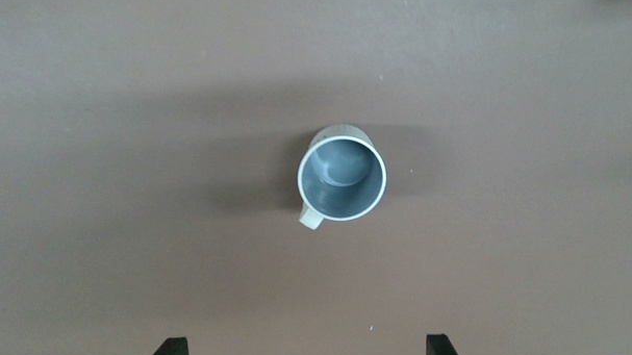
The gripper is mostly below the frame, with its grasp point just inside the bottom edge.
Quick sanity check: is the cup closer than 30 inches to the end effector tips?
Yes
